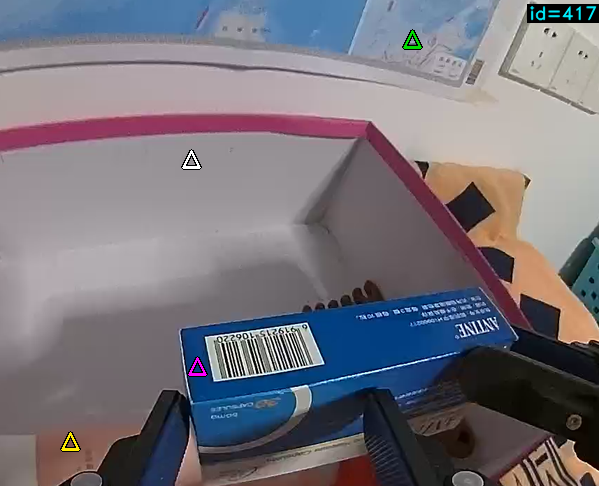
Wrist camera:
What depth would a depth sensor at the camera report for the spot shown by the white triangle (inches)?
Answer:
10.4
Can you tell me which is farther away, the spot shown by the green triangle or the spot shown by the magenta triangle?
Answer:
spot shown by the green triangle
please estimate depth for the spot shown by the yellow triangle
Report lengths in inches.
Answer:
6.4
